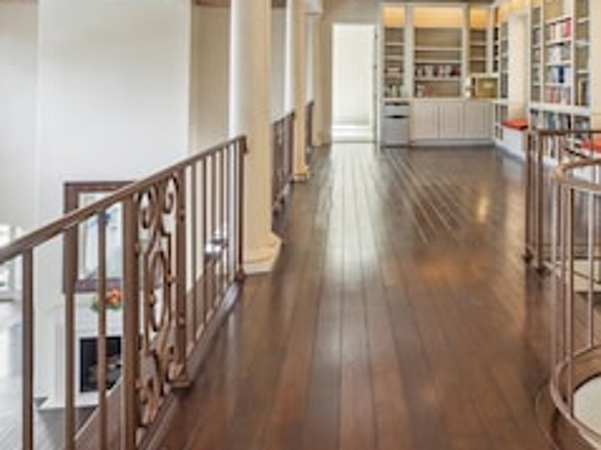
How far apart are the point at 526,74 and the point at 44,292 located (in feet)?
26.8

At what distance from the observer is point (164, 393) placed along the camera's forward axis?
9.87 ft

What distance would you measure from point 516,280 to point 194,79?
27.6ft

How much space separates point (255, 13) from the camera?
453 centimetres

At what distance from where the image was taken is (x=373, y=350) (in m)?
3.36

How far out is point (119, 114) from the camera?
10.8m

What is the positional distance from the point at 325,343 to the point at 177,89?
7875 mm

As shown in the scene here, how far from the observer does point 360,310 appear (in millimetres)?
3931

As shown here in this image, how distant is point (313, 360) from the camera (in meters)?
3.29

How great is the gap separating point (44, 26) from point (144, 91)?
171 centimetres

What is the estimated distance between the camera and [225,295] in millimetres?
4300

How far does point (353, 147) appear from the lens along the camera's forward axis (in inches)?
496

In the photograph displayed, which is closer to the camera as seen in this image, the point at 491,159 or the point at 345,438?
the point at 345,438

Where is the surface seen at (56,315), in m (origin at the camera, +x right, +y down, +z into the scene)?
(-3.18, 1.13, 10.93)

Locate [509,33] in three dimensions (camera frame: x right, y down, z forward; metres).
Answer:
(3.43, -3.15, 10.84)

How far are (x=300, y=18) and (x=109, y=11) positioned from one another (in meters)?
3.22

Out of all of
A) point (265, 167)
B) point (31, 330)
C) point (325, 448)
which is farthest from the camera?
point (265, 167)

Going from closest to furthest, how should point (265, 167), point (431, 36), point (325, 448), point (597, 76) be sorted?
point (325, 448) < point (265, 167) < point (597, 76) < point (431, 36)

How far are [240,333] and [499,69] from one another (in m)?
9.47

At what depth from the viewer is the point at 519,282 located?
422cm

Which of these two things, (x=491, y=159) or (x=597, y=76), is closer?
(x=597, y=76)

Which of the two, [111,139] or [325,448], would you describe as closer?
[325,448]

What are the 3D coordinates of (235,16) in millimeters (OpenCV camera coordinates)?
(-398, -1362, 4577)
